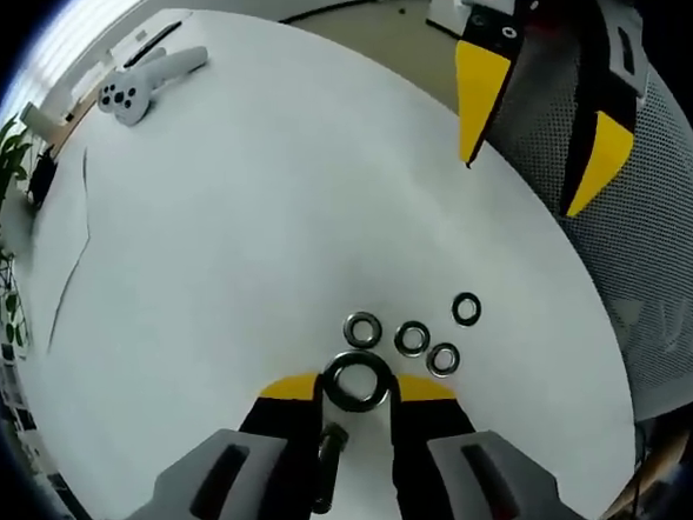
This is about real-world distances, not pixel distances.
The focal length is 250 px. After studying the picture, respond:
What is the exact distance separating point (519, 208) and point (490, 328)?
8.3 centimetres

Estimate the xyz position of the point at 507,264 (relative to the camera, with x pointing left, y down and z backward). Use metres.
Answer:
(-0.099, 0.002, -0.130)

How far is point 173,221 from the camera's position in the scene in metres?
0.145

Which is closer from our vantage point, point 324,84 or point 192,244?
point 192,244

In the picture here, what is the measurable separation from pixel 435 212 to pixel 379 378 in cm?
9.9

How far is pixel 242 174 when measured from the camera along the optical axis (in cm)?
14.9

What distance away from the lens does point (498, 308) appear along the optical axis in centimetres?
12.5

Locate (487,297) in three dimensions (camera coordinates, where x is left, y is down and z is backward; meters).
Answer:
(-0.082, 0.021, -0.127)

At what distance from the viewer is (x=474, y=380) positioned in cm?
11.7

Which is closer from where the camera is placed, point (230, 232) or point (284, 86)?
point (230, 232)

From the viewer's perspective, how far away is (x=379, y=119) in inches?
6.06

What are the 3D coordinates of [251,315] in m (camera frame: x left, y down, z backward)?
(0.054, 0.031, -0.130)

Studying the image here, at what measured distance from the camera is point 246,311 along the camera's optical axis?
131 mm

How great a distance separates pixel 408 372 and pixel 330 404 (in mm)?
46

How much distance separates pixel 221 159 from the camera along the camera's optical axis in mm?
153

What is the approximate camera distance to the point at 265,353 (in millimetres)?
126

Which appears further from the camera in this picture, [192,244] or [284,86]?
[284,86]

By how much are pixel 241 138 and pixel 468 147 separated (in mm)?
153

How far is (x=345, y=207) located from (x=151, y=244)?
5.76 inches

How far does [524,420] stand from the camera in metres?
0.108

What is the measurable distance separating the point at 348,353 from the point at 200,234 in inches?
4.65
